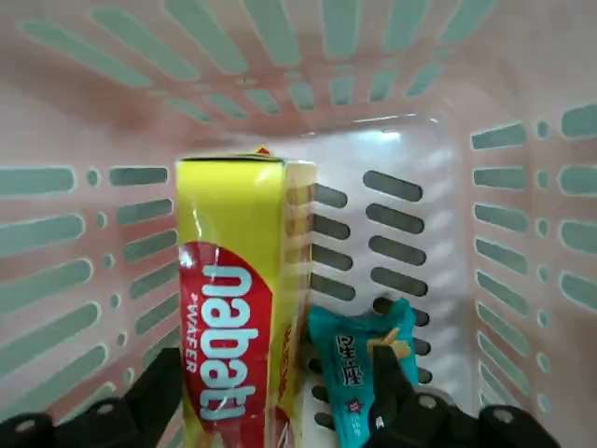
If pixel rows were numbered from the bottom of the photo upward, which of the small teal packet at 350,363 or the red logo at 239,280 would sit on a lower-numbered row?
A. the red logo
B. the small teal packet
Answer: B
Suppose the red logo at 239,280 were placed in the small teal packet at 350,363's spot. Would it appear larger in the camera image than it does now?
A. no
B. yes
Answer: A
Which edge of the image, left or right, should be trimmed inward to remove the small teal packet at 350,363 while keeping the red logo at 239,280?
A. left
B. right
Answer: B
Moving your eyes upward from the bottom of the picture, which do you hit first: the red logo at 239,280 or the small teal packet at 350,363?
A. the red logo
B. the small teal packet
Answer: B
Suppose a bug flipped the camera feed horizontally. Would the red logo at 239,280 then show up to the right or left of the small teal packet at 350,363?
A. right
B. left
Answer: A
